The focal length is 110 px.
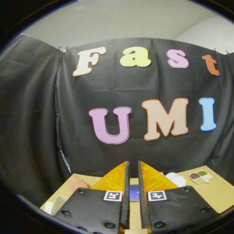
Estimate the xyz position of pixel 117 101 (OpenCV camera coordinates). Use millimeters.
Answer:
(1, -125, 763)

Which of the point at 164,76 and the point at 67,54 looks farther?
the point at 67,54

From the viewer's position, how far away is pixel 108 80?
76.8 centimetres

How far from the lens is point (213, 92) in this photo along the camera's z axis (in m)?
0.61

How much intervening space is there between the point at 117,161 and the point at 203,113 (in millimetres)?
829

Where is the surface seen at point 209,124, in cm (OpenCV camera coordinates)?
(74.1, 6.8, 62.8)

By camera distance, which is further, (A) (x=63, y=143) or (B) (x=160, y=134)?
(A) (x=63, y=143)

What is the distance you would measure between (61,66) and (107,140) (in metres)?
0.89

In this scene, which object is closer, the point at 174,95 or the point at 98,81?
the point at 174,95

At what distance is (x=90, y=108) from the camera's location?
80.1 cm

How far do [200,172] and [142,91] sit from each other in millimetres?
837

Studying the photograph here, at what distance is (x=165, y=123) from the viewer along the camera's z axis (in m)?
0.71

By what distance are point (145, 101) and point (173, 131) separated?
0.33m

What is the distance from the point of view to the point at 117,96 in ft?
2.50

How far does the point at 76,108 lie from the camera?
81.7 centimetres

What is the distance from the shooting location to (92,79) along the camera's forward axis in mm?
788

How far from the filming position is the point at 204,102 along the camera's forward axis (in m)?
0.64

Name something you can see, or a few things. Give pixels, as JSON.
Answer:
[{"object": "tan table", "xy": [220, 194]}, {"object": "black cloth wall", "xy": [23, 129]}]
